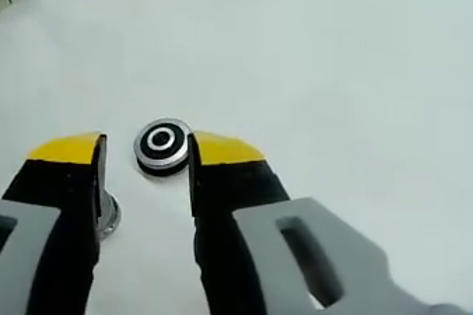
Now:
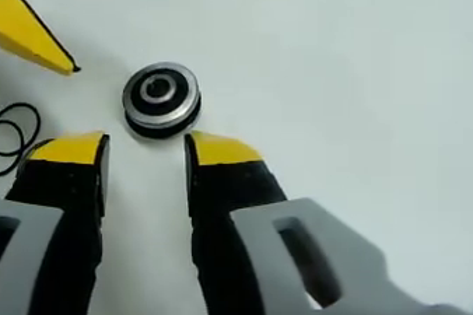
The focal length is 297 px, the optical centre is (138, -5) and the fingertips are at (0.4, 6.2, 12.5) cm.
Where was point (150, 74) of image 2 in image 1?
[154, 128]
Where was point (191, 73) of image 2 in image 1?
[186, 126]
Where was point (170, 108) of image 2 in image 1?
[171, 153]
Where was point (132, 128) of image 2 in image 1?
[141, 168]
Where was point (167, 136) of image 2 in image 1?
[171, 174]
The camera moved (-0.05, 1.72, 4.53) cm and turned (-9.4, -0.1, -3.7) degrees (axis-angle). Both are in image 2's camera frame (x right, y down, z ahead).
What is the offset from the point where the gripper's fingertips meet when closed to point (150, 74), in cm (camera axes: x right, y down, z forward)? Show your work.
Match in image 1: (154, 128)
Lens distortion: too large to triangulate
Depth: about 16.1 cm
Right of the camera = (x - centre x) * depth / focal length = (150 - 138) * 16.1 / 297 = 0.7 cm
Down from the camera = (y - centre y) * depth / focal length = (74 - (-5)) * 16.1 / 297 = 4.3 cm
Offset = (right, down, depth) - fingertips = (0.7, 4.3, 16.1) - (0.4, 6.2, 12.5) = (0.3, -1.9, 3.6) cm
Would the fingertips close on that exact spot? no
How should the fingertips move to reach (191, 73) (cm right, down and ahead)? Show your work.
Match in image 1: (186, 126)
Lens distortion: too large to triangulate
Depth: about 15.4 cm
Right of the camera: about 2.8 cm
Down from the camera: about 4.2 cm
Offset = (right, down, depth) - fingertips = (2.8, 4.2, 15.4) - (0.4, 6.2, 12.5) = (2.4, -2.0, 2.9) cm
Would the fingertips close on that exact spot? no
